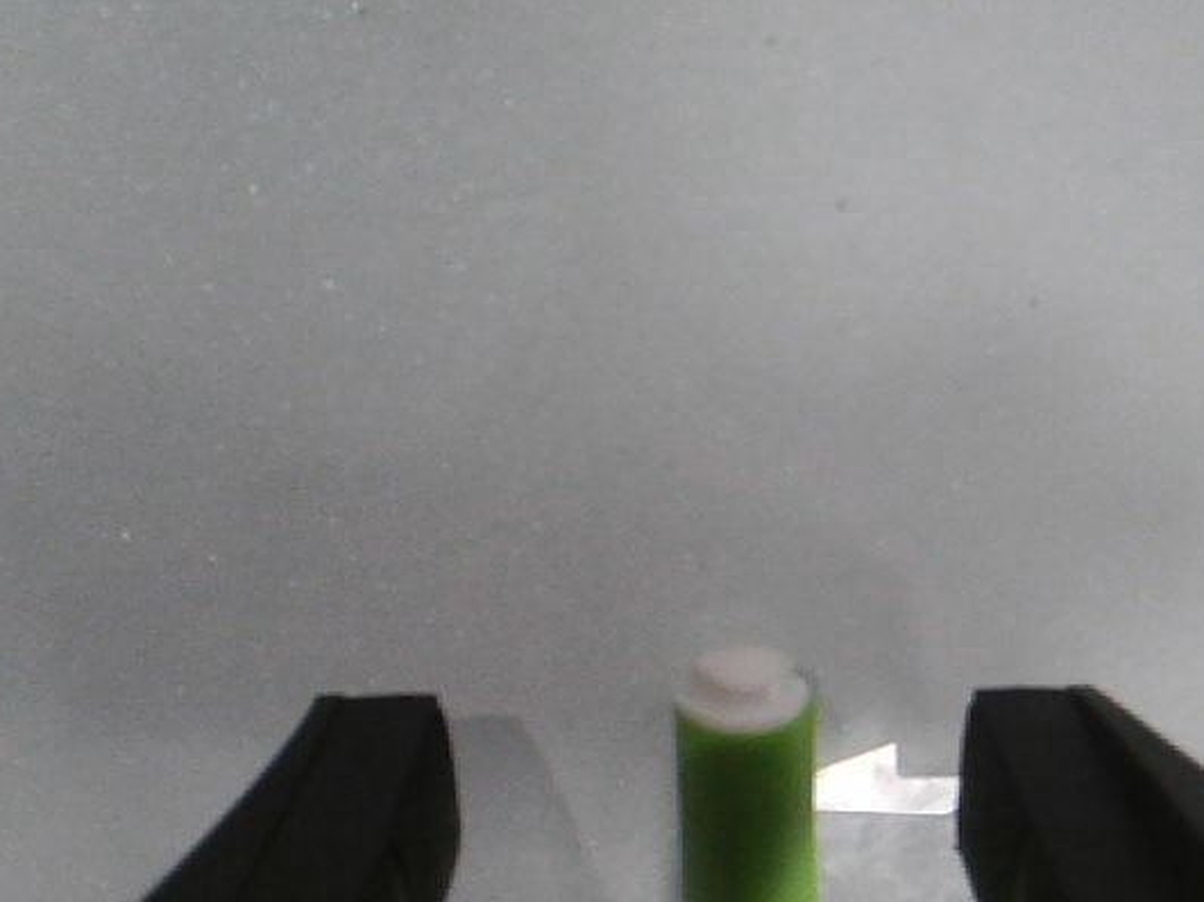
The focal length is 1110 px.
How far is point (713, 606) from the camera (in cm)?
12.8
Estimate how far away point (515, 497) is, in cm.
12.5
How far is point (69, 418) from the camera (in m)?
0.122
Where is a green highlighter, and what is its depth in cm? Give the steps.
Pixel: (747, 866)
Opposite edges: (681, 846), (817, 846)
Apparent span = 817 - 681 = 136 px
True span: about 1.6 cm
Depth = focal length * true span / apparent span = 1110 * 1.6 / 136 = 13.1 cm
